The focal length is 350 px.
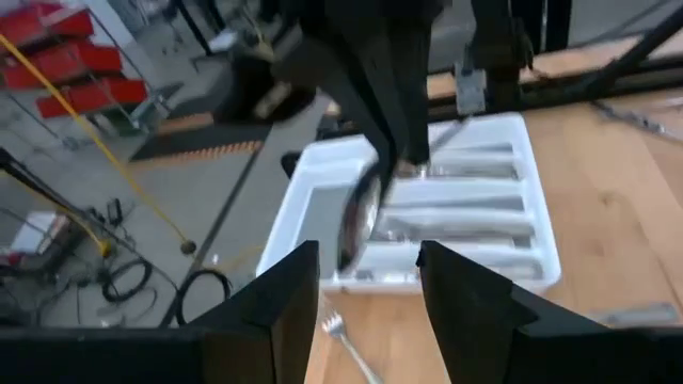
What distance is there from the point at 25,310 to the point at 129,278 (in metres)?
0.756

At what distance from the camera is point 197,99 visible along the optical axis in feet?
11.570

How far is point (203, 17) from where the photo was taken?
4.166m

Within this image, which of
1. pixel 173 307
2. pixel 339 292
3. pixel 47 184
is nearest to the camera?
pixel 339 292

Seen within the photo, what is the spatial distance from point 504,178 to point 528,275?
16.1 centimetres

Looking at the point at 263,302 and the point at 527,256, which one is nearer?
the point at 263,302

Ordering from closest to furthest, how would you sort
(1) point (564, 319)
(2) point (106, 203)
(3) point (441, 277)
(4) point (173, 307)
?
(1) point (564, 319), (3) point (441, 277), (4) point (173, 307), (2) point (106, 203)

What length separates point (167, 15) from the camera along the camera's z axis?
13.872 ft

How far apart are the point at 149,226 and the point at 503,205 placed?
2374mm

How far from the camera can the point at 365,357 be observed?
16.47 inches

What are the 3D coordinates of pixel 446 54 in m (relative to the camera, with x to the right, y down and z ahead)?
(0.694, -0.950, 2.329)

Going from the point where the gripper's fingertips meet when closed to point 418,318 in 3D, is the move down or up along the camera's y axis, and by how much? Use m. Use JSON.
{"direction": "down", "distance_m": 0.134}

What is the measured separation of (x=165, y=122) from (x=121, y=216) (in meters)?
1.271

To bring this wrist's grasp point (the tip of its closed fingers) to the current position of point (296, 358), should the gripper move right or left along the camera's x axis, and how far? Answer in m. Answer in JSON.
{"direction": "left", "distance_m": 0.020}

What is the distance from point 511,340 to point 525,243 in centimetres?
43.8

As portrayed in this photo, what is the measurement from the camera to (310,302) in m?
0.083

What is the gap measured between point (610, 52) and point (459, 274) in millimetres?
785

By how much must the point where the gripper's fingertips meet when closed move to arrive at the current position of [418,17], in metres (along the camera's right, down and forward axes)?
(0.024, -0.099, 0.046)

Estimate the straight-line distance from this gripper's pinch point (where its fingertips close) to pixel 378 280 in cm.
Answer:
36.1

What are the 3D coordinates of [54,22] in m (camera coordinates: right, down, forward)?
(-2.204, -1.315, 2.612)

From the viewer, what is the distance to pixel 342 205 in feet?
1.980

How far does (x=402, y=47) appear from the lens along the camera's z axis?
0.498ft

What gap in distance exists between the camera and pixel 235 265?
180.3cm

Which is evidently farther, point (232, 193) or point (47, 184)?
point (47, 184)

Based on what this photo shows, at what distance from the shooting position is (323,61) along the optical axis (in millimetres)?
157

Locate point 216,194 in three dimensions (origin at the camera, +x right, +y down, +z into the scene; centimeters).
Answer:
(-85.3, -0.4, 230.3)

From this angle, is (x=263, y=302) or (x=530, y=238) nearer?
(x=263, y=302)
